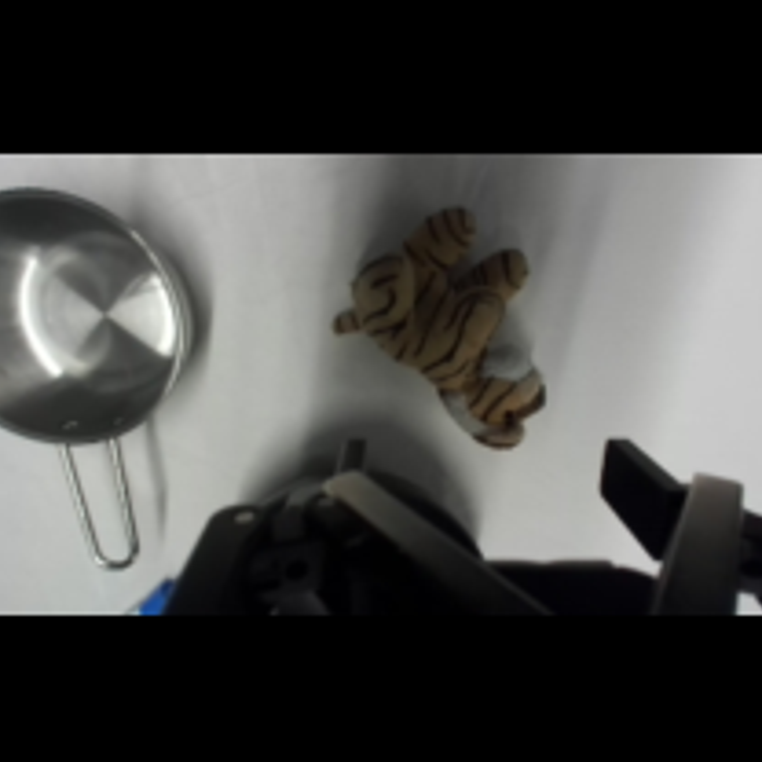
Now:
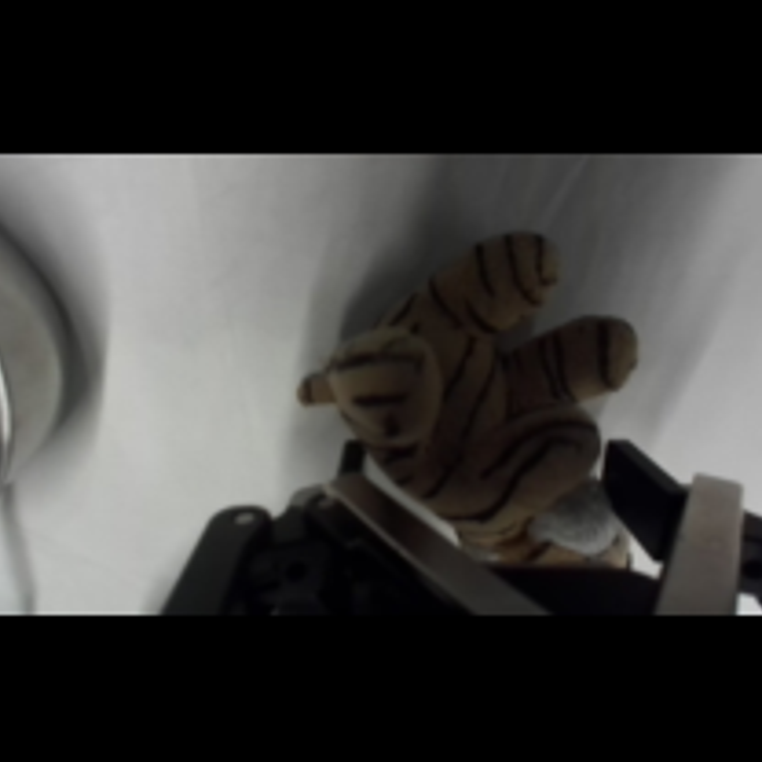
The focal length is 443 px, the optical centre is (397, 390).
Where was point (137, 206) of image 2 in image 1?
[228, 222]
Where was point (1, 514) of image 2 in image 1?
[146, 434]
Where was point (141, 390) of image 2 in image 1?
[234, 336]
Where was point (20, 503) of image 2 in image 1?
[159, 425]
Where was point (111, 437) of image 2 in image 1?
[216, 371]
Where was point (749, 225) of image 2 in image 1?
[591, 190]
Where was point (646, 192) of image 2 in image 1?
[525, 178]
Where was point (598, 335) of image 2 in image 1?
[502, 257]
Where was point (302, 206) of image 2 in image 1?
[324, 211]
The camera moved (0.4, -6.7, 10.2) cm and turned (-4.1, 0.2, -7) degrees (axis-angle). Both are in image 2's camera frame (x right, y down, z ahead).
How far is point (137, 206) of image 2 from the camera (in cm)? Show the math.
In image 1: (228, 222)
Lens distortion: small
Without the rotation = (228, 222) rotated by (4.1, -0.2, 7) degrees = (245, 164)
Parallax in x = 245 - 137 = 108 px
Pixels from centre = 245 - 397 = -152 px
Depth = (focal length * move right - pixels from centre * move ahead) / parallax = (443 * 0.4 - (-152) * 10.2) / 108 = (177.2 - (-1550.4)) / 108 = 1727.6 / 108 = 16.0 cm
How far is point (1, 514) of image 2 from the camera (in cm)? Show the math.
In image 1: (146, 434)
Lens distortion: small
Without the rotation = (146, 434) rotated by (4.1, -0.2, 7) degrees = (143, 371)
Parallax in y = 371 - 514 = -143 px
Pixels from centre = 371 - 390 = -19 px
Depth = (focal length * move down - pixels from centre * move ahead) / parallax = (443 * (-6.7) - (-19) * 10.2) / (-143) = (-2968.1 - (-193.8)) / (-143) = -2774.3 / (-143) = 19.4 cm
